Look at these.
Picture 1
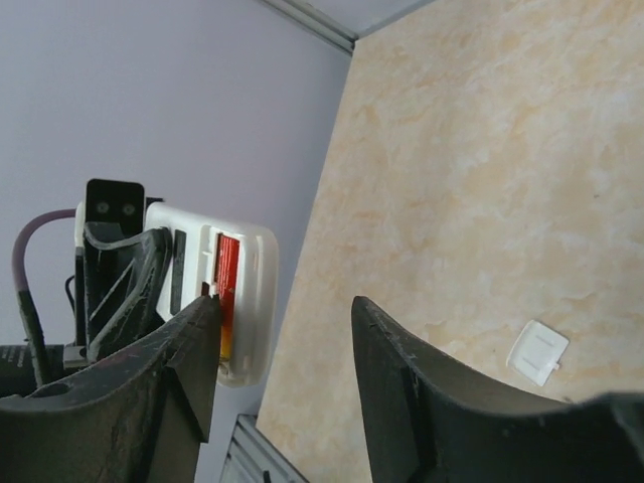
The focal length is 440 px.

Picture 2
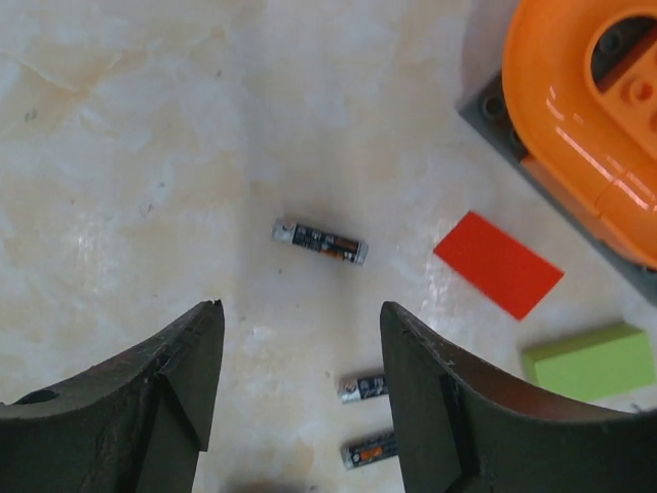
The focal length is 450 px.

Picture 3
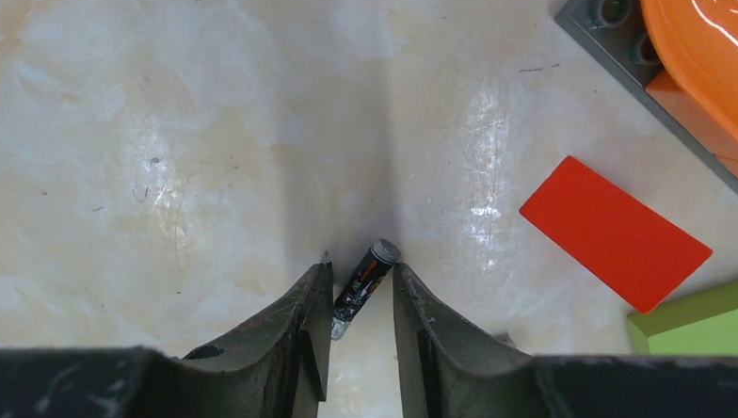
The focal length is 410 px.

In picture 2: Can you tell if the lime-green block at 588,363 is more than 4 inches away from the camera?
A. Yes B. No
A
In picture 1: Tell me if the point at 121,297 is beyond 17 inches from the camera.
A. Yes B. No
B
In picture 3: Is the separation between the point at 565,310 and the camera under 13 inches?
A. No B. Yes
B
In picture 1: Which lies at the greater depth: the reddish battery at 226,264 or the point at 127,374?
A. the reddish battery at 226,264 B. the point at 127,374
A
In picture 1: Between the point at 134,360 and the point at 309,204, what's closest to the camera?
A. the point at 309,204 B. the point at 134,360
B
